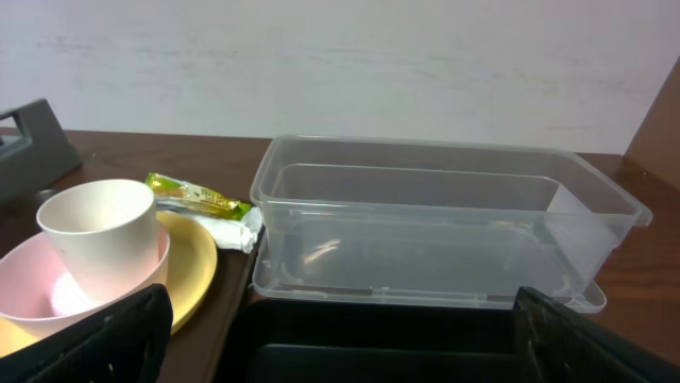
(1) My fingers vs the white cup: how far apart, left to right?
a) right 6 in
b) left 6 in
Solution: b
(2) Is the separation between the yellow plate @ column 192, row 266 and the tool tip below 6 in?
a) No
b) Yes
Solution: a
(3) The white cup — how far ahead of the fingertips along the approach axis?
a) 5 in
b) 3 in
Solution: a
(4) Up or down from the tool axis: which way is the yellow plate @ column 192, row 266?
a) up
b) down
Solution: b
